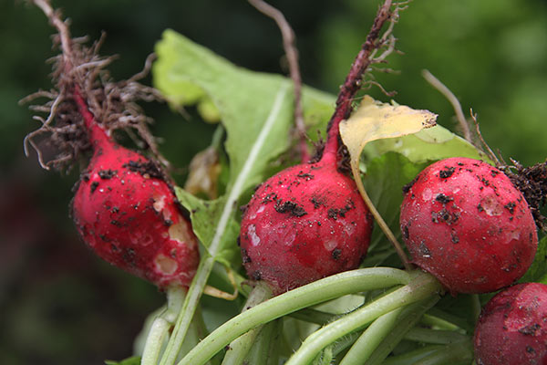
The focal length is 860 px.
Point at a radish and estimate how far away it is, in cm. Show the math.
Pixel: (304, 224)
Endpoints: (264, 280), (339, 118)
Size in the image = sqrt((339 - 264)**2 + (280 - 118)**2) = 179 px
Physical size ~ 3.7 cm
Distance from the camera = focal length * physical size / size in the image = 860 * 3.7 / 179 = 17.8 cm
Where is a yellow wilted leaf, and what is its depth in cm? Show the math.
Pixel: (380, 129)
Endpoints: (382, 103), (404, 264)
Size in the image = sqrt((404 - 382)**2 + (264 - 103)**2) = 162 px
Physical size ~ 3.4 cm
Distance from the camera = focal length * physical size / size in the image = 860 * 3.4 / 162 = 18.0 cm
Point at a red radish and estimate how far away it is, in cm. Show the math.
Pixel: (132, 213)
Endpoints: (76, 91), (178, 285)
Size in the image = sqrt((178 - 76)**2 + (285 - 91)**2) = 219 px
Physical size ~ 5.0 cm
Distance from the camera = focal length * physical size / size in the image = 860 * 5.0 / 219 = 19.6 cm
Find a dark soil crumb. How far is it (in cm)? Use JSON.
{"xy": [145, 168], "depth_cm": 19.9}
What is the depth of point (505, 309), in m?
0.168
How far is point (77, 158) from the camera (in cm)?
21.1
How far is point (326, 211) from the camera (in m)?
0.178
